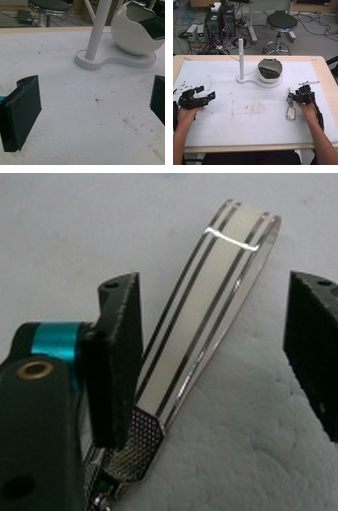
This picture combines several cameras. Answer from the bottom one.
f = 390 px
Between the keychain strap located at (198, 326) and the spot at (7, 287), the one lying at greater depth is the spot at (7, 287).
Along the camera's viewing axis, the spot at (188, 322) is 10.3 centimeters out.
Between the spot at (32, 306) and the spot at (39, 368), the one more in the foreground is the spot at (39, 368).
